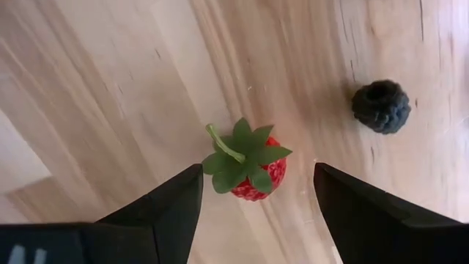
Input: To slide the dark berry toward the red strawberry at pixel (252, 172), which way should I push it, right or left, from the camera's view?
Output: left
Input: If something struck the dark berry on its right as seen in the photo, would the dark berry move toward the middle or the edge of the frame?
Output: the middle
